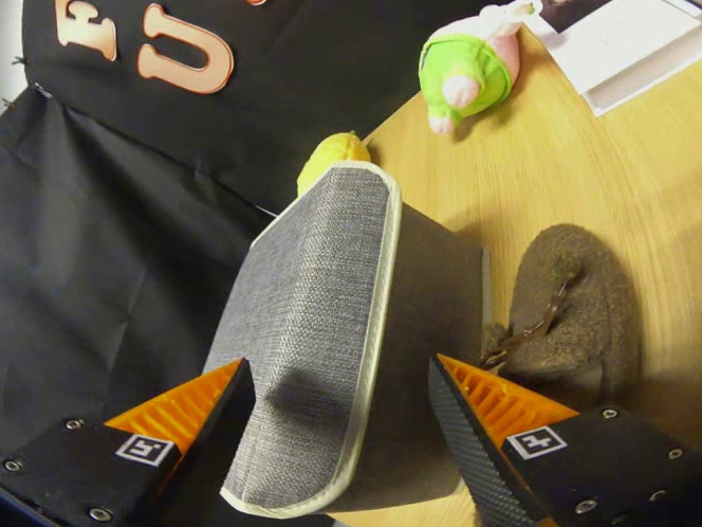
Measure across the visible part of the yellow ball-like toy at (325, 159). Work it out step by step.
Physical size ~ 12.3 cm
Edges: (300, 172), (362, 142)
Apparent size = sqrt((362 - 300)**2 + (172 - 142)**2) = 69 px
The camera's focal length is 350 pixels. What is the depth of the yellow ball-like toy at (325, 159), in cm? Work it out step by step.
Distance from the camera = focal length * physical size / apparent size = 350 * 12.3 / 69 = 62.4 cm
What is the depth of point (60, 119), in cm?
93.4
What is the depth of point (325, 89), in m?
0.742
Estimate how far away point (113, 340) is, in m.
0.829
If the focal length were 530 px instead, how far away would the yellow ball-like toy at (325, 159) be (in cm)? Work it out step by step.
Distance from the camera = focal length * physical size / apparent size = 530 * 12.3 / 69 = 94.5 cm
